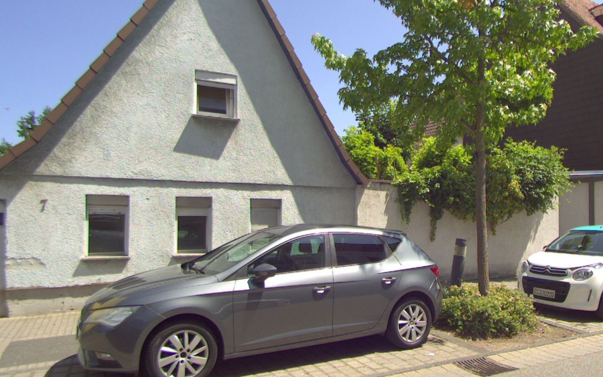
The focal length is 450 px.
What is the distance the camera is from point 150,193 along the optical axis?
8.27 metres

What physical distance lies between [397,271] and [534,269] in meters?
3.42

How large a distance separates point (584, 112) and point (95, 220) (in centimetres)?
1526

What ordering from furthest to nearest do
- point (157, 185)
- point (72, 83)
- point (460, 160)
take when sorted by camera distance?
point (460, 160), point (157, 185), point (72, 83)

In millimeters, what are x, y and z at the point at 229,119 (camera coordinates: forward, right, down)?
(8836, -1345, -1249)

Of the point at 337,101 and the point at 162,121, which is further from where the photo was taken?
the point at 162,121

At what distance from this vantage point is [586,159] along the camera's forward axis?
14653mm

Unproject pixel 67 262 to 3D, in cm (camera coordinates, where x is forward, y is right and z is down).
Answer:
(773, -374, 116)

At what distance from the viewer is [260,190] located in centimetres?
909

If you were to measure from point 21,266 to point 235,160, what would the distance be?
3.73 metres

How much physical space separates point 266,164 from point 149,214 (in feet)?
7.62

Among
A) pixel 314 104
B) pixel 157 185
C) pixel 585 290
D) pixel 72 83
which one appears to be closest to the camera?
pixel 585 290

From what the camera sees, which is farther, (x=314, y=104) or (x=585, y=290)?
(x=314, y=104)

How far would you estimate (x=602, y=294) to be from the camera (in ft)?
21.3

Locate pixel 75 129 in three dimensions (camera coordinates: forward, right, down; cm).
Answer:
(784, -362, -92)

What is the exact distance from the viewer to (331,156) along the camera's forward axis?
970 centimetres

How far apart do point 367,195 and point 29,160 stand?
6.17 metres

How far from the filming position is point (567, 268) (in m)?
6.72

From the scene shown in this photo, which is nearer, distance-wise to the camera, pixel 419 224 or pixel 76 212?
pixel 76 212

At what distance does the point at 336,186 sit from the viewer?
9736mm

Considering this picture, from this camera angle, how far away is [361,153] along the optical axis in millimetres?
11777

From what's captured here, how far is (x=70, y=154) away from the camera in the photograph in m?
7.81

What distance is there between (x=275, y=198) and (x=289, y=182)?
16.6 inches
